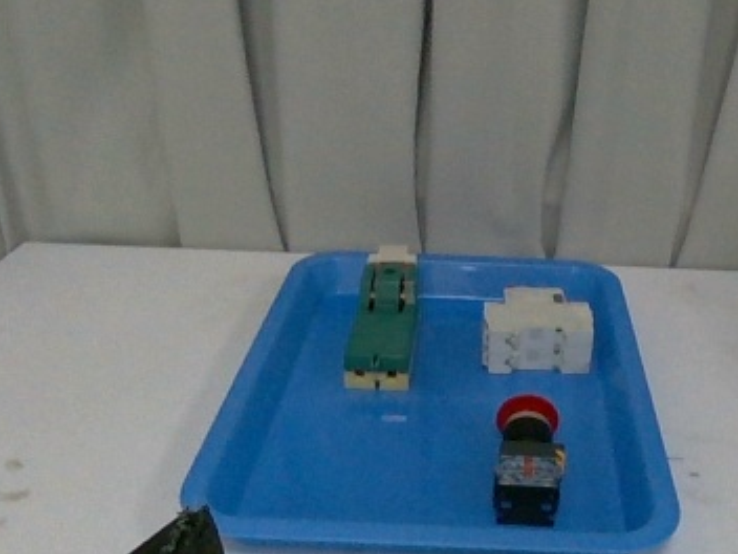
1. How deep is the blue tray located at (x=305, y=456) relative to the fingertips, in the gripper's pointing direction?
33.3 centimetres.
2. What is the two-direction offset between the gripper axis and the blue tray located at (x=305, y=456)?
Left by 10.9 centimetres and down by 24.7 centimetres.
